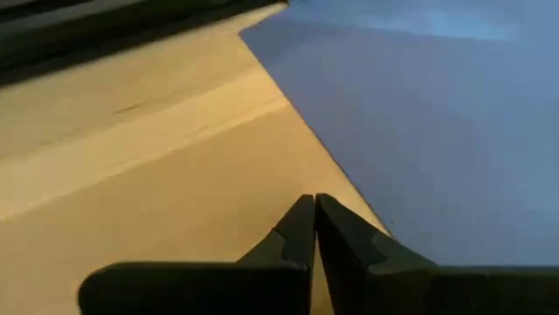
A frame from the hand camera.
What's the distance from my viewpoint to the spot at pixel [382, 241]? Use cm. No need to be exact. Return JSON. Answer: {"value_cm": 7}
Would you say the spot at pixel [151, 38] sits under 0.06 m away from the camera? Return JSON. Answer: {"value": false}
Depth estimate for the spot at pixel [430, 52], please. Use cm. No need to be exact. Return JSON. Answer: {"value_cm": 14}
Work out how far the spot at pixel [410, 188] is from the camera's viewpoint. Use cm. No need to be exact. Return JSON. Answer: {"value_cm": 12}
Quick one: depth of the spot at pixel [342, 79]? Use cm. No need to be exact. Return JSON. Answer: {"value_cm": 13}
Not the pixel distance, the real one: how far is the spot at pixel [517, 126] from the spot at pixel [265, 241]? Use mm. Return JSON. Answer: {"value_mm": 134}
